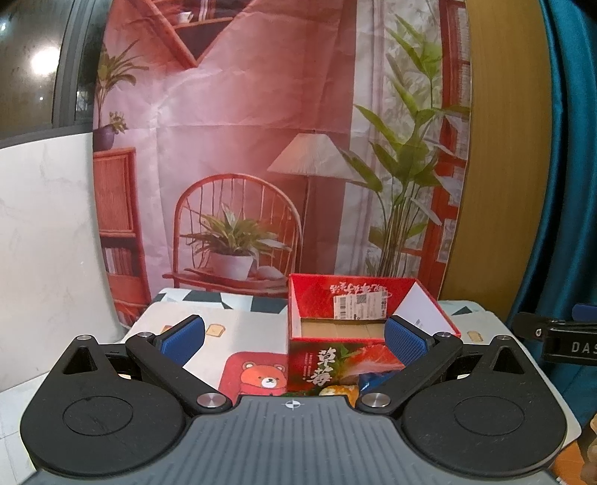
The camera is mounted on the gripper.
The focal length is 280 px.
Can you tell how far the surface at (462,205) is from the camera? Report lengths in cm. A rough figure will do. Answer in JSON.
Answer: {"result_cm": 77}
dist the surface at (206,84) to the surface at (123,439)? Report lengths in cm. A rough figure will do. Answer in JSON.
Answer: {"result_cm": 84}
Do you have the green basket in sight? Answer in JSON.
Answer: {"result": false}
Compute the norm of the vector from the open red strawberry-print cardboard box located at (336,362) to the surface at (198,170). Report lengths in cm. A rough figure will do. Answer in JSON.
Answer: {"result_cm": 64}
